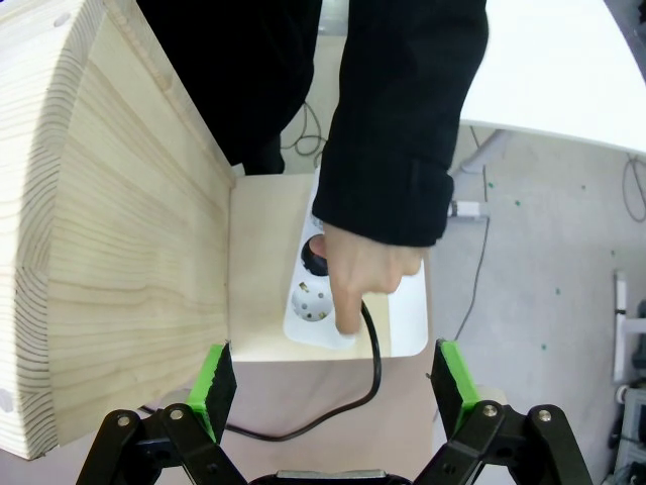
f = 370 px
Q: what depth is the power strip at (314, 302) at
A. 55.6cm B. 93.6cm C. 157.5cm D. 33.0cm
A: D
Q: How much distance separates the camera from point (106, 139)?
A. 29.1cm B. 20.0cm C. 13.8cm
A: C
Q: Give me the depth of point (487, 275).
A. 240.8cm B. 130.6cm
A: B
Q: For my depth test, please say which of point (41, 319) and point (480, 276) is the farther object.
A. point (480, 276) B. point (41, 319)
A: A
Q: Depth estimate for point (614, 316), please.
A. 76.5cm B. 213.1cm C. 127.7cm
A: C
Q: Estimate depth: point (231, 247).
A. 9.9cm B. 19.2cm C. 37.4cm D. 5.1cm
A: C
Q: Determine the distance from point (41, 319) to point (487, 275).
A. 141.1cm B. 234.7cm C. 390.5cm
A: A
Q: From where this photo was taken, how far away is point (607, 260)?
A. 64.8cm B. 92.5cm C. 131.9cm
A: C
